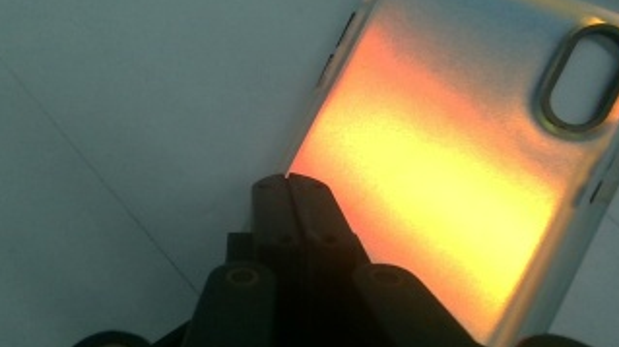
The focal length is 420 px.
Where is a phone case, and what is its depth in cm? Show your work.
Position in the image: (472, 175)
Edges: (334, 54), (612, 191)
Size in pixels = sqrt((612 - 334)^2 + (191 - 54)^2) = 310 px
Physical size: about 8.0 cm
Depth = focal length * physical size / size in pixels = 420 * 8.0 / 310 = 10.8 cm
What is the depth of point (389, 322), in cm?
6.0
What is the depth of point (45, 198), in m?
0.123
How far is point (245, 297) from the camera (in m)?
0.065
